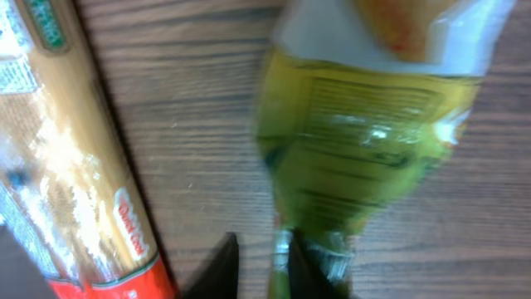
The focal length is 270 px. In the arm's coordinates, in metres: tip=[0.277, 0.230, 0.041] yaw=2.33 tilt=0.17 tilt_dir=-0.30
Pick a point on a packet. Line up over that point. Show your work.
Packet: at (378, 62)
Spot straight below the gripper: (277, 168)
Error right in the picture ≈ 0.035 m
Error up in the picture ≈ 0.058 m
Picture right, in the arm's axes = (cos(yaw), sin(yaw)) = (cos(2.33), sin(2.33)) = (-0.688, 0.725)
Picture up, in the arm's axes = (-sin(yaw), cos(yaw)) = (-0.725, -0.688)
Move = error right × picture right + error up × picture up = 0.035 × (-0.688, 0.725) + 0.058 × (-0.725, -0.688) = (-0.066, -0.015) m
Goal = tip + move = (0.277, 0.230) + (-0.066, -0.015) = (0.211, 0.215) m
Length of the move = √((-0.066)² + (-0.015)²) = 0.068 m
Lined up already (within 0.02 m)? 0.068 ≥ 0.02, so no
